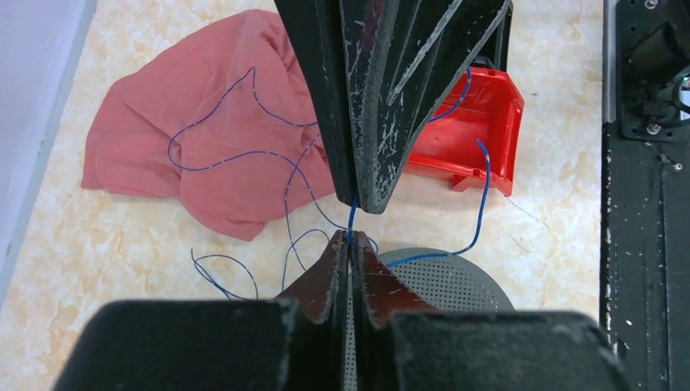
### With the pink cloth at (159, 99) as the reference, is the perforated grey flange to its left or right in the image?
right

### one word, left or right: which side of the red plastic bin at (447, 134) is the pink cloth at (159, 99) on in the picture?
left

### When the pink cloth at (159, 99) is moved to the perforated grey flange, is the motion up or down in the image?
down

